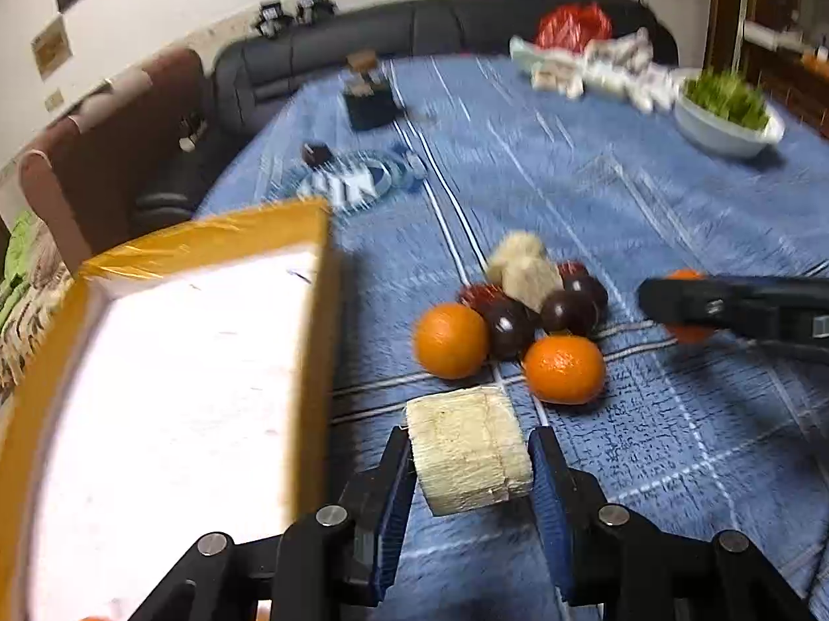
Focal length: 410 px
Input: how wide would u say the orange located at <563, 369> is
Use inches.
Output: around 1.4 inches
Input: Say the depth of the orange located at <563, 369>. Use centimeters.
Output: around 16.7 centimeters
